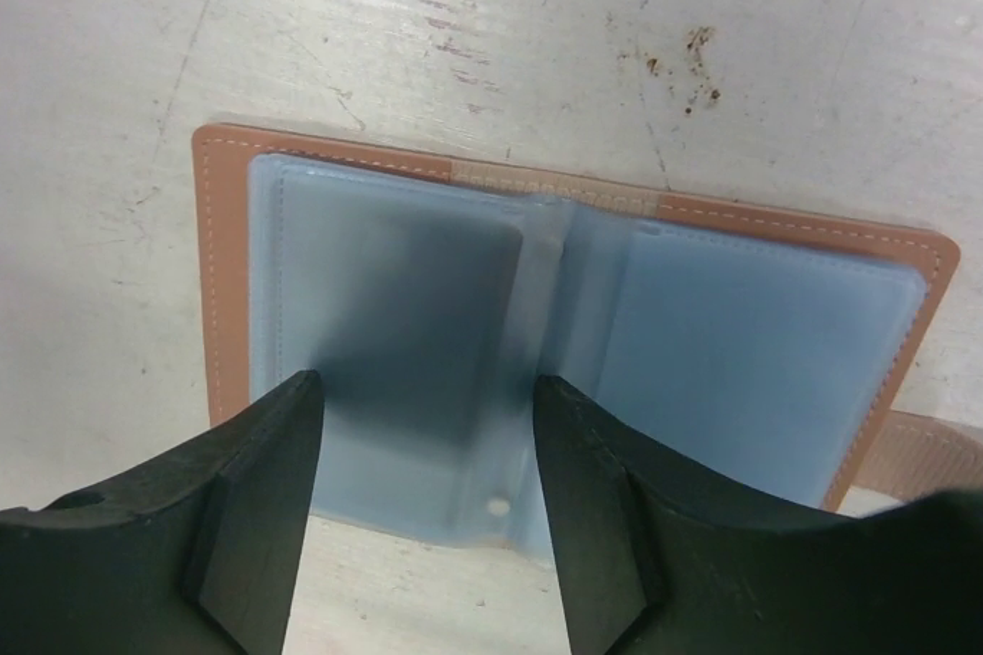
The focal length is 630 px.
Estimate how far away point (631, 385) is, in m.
0.143
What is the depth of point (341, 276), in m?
0.142
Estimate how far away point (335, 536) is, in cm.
18.7
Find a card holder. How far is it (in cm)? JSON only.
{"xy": [437, 289], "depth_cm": 13.9}
